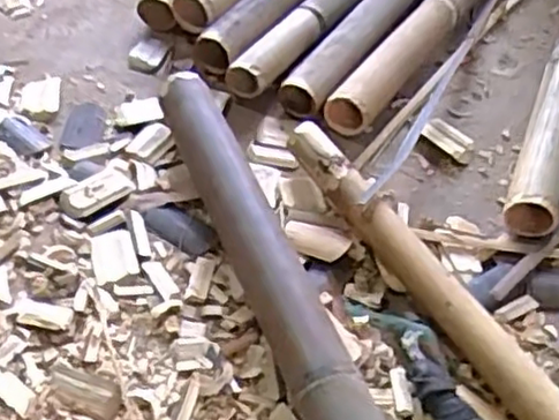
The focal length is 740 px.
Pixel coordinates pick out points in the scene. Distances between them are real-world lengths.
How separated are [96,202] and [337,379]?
29.0 centimetres

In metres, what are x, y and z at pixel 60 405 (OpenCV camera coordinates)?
(-0.167, 0.148, 0.581)

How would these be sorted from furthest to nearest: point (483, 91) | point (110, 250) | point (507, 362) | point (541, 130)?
1. point (483, 91)
2. point (541, 130)
3. point (110, 250)
4. point (507, 362)

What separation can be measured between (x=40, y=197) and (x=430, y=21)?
19.40 inches

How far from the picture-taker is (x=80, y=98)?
0.803 meters

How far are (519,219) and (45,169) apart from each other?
0.463m

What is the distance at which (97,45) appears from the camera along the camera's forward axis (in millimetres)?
867

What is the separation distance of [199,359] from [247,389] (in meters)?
0.047

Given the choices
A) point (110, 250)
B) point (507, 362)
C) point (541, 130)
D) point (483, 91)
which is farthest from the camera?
point (483, 91)

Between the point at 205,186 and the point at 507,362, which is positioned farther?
the point at 205,186

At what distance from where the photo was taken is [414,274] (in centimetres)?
64.8

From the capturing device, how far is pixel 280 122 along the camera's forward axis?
0.792 meters

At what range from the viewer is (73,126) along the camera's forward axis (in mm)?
774

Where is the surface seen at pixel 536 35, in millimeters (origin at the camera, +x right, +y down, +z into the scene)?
(333, -226, 949)

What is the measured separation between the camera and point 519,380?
57.6 centimetres

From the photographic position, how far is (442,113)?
32.90 inches

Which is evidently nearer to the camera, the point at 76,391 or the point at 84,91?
the point at 76,391

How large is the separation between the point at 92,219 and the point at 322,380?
10.66 inches

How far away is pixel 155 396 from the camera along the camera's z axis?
59.4cm

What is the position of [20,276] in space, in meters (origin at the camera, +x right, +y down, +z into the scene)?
(-0.225, 0.057, 0.652)

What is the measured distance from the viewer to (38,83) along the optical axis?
80.6cm

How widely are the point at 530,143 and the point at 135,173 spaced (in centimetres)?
40.1

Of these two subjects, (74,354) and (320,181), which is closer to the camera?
(74,354)
